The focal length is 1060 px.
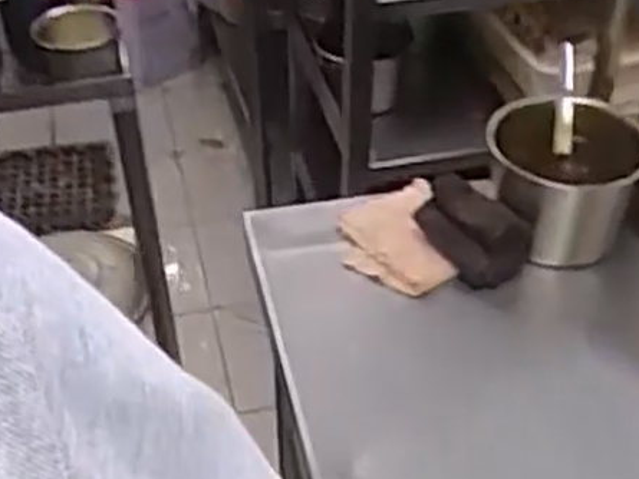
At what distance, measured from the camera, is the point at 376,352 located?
1.055 meters

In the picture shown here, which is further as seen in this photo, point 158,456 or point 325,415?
point 325,415

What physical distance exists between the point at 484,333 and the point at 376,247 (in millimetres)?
151

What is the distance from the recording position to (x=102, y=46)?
4.842 feet

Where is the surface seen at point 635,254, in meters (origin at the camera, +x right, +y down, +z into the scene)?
(0.327, 0.016, 1.103)

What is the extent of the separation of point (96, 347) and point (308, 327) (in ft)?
2.785

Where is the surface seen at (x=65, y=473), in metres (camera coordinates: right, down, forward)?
(-0.051, 0.047, 0.208)

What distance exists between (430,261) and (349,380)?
149 millimetres

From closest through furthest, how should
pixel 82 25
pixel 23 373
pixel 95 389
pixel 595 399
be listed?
pixel 23 373 → pixel 95 389 → pixel 595 399 → pixel 82 25

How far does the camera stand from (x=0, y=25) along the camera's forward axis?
162.7cm

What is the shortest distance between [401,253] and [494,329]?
128 mm

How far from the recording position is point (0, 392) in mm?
196

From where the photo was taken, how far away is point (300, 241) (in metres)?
1.112

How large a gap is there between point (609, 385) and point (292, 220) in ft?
1.193

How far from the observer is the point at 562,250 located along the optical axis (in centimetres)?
108.3

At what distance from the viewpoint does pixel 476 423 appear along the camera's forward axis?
39.37 inches

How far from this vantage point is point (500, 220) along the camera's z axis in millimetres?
1076

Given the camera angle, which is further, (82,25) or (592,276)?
(82,25)

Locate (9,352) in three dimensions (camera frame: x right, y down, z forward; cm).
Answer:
(-5.9, 2.1, 19.9)

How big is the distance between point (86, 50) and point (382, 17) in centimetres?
57.7

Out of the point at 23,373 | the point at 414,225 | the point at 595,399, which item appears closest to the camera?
the point at 23,373

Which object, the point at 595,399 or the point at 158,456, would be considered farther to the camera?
the point at 595,399

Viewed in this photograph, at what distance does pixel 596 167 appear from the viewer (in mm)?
1156
